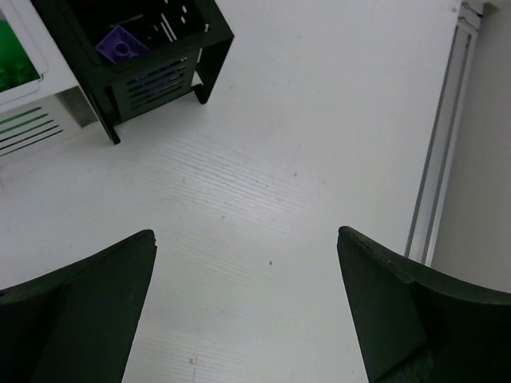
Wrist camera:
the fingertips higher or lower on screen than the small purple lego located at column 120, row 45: Lower.
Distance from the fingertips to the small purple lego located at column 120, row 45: 9.3 in.
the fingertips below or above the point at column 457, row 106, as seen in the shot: Below.
